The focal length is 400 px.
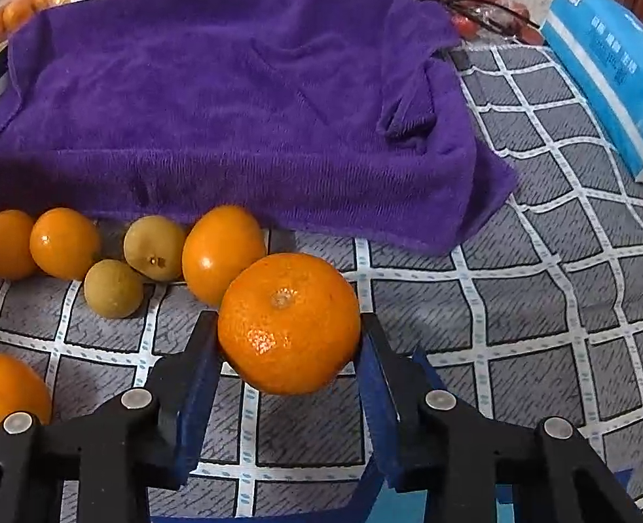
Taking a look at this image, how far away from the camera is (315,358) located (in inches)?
3.79

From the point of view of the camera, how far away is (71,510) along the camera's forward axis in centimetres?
10.1

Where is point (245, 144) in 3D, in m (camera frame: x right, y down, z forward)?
(-0.038, -0.059, 0.195)

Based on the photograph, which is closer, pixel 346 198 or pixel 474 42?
pixel 346 198

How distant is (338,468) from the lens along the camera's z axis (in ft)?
0.407

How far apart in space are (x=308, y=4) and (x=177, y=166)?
18.4 cm

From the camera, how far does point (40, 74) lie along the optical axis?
23.9 centimetres

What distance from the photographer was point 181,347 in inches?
5.70

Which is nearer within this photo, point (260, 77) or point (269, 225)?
point (269, 225)

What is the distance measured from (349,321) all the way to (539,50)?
0.907ft

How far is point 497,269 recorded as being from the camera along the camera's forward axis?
161mm

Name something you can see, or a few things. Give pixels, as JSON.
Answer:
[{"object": "blue tissue pack", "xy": [635, 89]}]

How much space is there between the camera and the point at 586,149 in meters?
0.193

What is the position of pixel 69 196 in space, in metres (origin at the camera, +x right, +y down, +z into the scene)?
(-0.117, -0.028, 0.160)

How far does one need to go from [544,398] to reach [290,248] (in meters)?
0.119

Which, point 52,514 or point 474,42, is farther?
point 474,42

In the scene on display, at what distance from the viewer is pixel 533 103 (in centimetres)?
22.3
